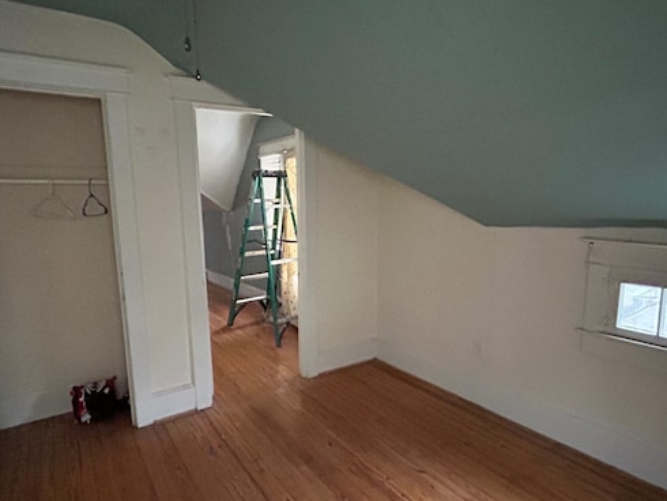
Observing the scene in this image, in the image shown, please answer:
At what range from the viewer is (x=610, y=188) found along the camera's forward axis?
63.1 inches

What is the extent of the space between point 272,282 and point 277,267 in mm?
637

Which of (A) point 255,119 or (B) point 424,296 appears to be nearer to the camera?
(B) point 424,296

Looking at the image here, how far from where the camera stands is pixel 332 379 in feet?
10.3

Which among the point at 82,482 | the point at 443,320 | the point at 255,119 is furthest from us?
the point at 255,119

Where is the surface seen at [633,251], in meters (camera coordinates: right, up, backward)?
(1.48, -0.01, -2.00)

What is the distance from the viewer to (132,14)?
6.82 ft

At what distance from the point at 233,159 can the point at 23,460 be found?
3789 mm

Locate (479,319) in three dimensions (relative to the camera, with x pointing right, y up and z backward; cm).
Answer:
(100, -48, -271)

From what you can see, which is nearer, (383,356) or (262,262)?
(383,356)

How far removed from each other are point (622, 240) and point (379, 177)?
180 centimetres

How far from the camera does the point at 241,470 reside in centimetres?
204

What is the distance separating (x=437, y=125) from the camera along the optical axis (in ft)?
5.49

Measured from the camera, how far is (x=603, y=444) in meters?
2.11

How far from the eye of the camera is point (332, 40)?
148 centimetres

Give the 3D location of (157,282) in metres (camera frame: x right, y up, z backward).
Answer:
(-1.10, -0.21, -2.45)

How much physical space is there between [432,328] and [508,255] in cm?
85

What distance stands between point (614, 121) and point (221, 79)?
2.00m

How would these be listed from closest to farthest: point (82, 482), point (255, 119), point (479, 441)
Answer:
point (82, 482) → point (479, 441) → point (255, 119)

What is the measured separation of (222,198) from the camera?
5.51 m

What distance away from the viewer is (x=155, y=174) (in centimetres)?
240

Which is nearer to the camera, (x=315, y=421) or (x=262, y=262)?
(x=315, y=421)

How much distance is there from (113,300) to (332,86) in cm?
214
